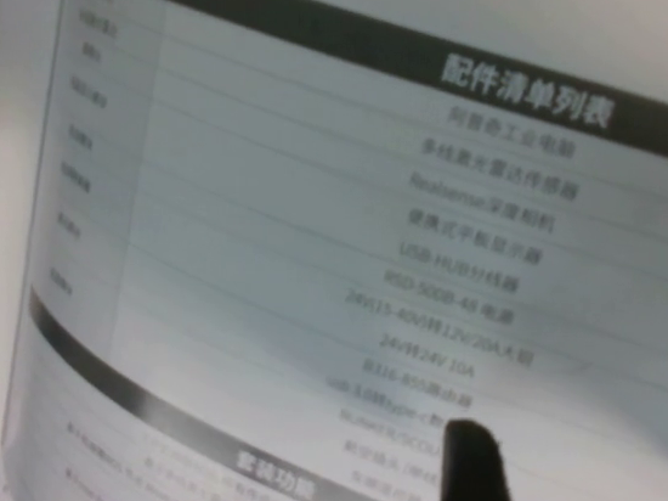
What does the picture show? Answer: A blurry, tilted close-up of a printed table of Chinese text with dark heading bands, with a dark object poking in at the bottom edge.
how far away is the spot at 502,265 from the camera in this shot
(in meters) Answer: About 0.108m.
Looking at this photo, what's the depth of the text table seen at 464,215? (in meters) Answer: About 0.109m.
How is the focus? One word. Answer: Blurry
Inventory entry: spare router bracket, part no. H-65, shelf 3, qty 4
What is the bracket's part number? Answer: The spare router bracket's part number is H-65.
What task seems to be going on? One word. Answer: Reading
